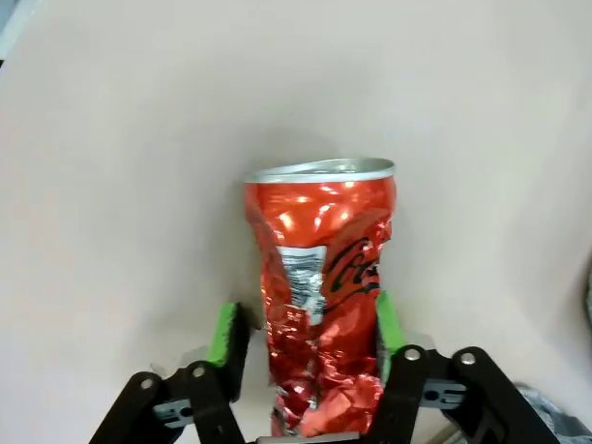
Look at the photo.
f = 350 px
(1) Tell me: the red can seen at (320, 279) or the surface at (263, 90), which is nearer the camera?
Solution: red can seen at (320, 279)
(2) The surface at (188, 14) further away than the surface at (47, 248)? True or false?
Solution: False
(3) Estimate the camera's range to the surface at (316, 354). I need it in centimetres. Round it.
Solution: 12
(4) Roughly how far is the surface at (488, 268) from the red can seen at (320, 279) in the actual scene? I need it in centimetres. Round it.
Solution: 10
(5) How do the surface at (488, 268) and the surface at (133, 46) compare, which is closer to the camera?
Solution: surface at (133, 46)
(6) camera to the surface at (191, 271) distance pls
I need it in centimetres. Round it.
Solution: 15
